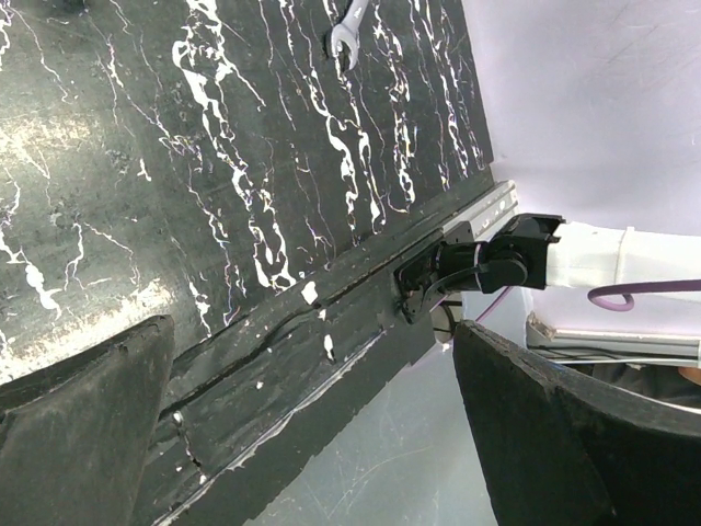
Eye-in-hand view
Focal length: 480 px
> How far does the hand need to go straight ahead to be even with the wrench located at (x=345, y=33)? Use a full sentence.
The wrench located at (x=345, y=33) lies ahead of the gripper tips, along the gripper axis, by 16.5 in.
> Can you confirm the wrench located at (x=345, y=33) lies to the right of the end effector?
yes
